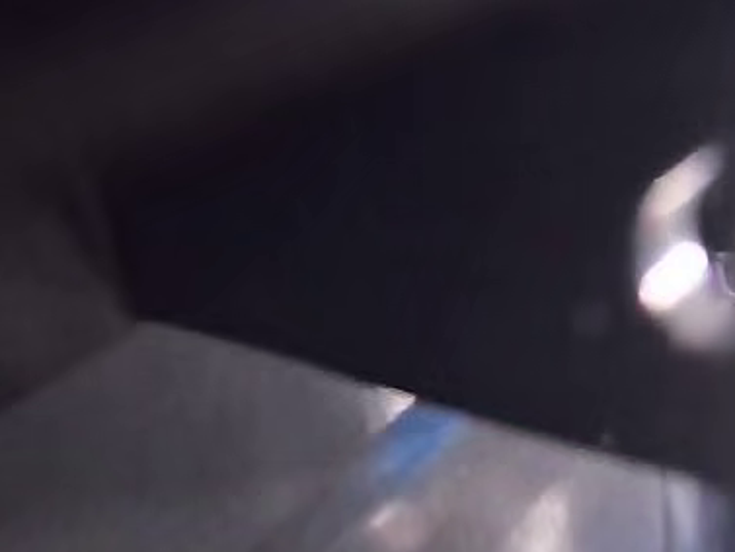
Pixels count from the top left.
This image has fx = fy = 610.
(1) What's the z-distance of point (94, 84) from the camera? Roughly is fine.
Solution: Close to 9 cm.
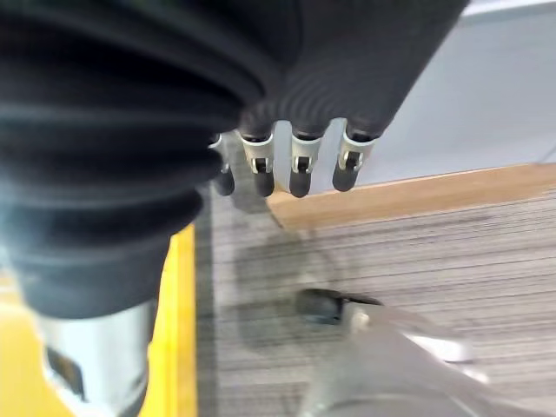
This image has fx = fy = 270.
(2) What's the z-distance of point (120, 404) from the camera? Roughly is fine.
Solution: Close to 10 cm.
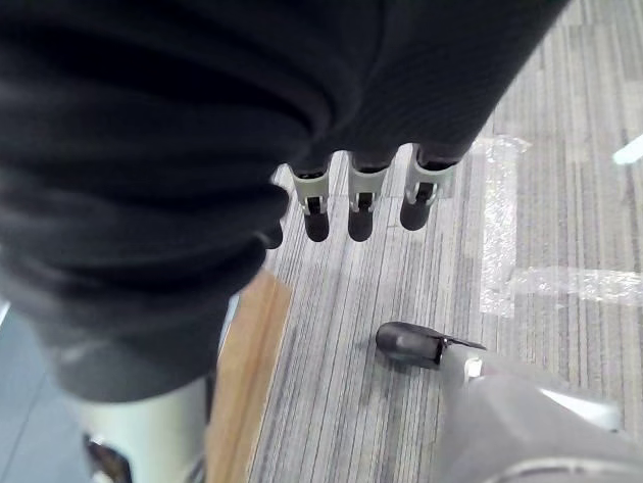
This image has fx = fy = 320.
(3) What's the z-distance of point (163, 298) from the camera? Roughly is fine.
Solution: Close to 6 cm.
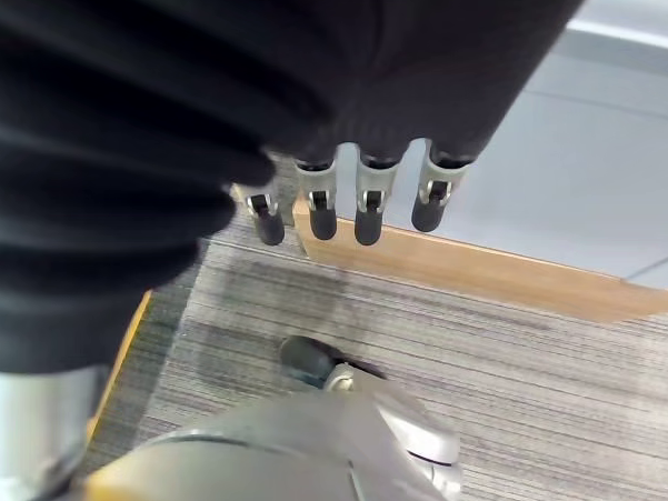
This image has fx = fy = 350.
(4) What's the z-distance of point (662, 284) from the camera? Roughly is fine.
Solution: Close to 37 cm.
